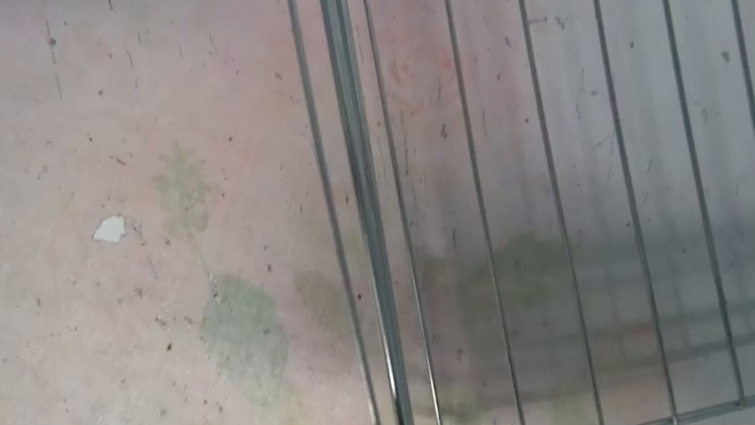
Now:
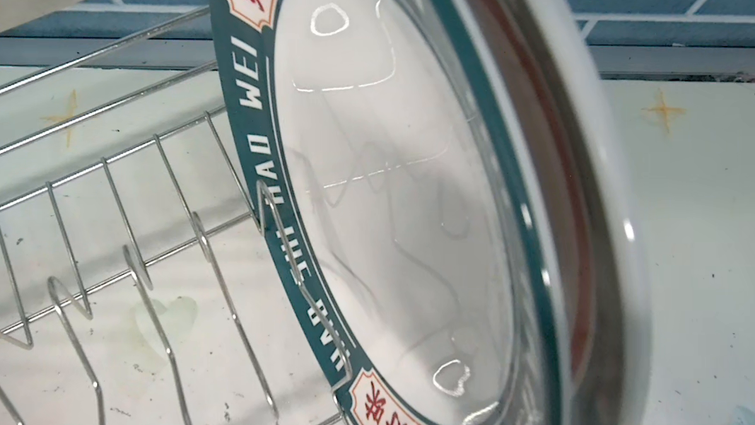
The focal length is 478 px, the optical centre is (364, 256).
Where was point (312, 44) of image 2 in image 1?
out of view
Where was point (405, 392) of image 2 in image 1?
out of view
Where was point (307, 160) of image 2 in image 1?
out of view
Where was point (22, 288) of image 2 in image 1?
out of view
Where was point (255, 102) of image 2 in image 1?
out of view
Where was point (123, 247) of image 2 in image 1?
out of view
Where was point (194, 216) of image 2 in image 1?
out of view
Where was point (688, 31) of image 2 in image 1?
out of view
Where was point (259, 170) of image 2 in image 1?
out of view
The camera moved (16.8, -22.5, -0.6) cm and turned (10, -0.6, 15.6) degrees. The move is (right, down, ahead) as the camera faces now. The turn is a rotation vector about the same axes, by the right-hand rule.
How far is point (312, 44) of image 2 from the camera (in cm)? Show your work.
Match in image 1: out of view, so can't triangulate
Depth by eye: about 15.5 cm
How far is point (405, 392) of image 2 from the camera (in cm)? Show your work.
Match in image 1: out of view, so can't triangulate
Depth by eye: about 18.7 cm
